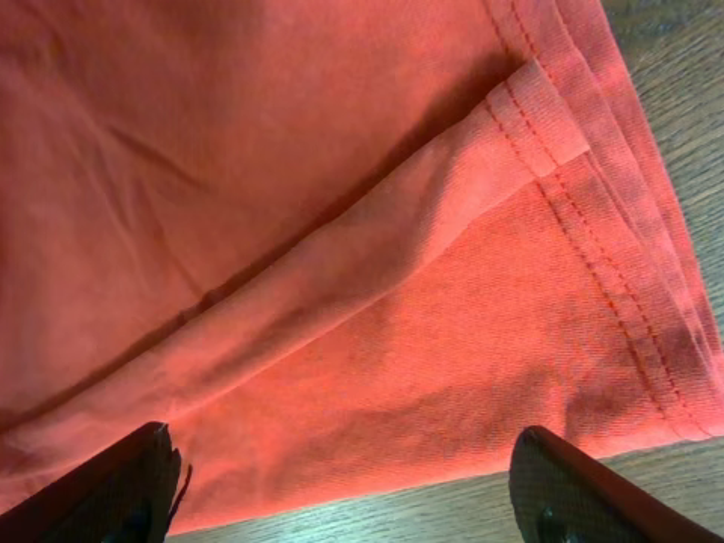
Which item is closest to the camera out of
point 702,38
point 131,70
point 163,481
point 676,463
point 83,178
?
point 163,481

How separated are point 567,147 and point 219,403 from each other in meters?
0.16

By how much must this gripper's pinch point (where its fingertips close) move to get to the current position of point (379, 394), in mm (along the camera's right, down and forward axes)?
(10, 9, 80)

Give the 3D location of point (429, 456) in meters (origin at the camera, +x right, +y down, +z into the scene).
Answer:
(0.024, 0.065, 0.174)

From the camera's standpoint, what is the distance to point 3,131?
0.20m

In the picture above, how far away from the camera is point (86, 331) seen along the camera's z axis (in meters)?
0.22

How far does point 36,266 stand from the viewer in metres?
0.22

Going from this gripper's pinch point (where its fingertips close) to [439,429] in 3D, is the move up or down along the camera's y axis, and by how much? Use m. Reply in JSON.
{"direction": "down", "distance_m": 0.020}

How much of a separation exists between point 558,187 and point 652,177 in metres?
0.02

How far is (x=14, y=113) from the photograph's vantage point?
7.79 inches

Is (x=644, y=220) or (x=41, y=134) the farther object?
(x=41, y=134)

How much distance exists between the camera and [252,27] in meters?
0.15

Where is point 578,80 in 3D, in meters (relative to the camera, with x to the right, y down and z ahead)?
(0.055, -0.049, 0.127)

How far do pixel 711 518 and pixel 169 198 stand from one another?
0.686ft

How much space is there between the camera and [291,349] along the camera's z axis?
0.593 ft

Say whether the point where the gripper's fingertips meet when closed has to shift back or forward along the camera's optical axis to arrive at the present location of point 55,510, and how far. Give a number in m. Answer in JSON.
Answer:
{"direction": "back", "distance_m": 0.036}

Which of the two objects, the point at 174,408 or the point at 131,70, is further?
the point at 174,408

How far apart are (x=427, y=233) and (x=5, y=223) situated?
19.6 centimetres

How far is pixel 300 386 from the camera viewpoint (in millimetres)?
185

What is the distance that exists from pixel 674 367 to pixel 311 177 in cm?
12.1

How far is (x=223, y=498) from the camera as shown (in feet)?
0.70

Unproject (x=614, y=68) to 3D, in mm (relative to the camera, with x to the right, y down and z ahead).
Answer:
(63, -51, 124)

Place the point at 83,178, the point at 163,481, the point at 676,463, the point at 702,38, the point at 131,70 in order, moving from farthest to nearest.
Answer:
the point at 83,178
the point at 131,70
the point at 676,463
the point at 702,38
the point at 163,481

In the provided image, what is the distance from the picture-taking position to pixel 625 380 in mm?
145

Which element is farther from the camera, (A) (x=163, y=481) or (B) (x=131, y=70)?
(B) (x=131, y=70)

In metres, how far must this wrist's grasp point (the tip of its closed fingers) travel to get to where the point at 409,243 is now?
0.08

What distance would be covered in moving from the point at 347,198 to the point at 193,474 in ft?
0.49
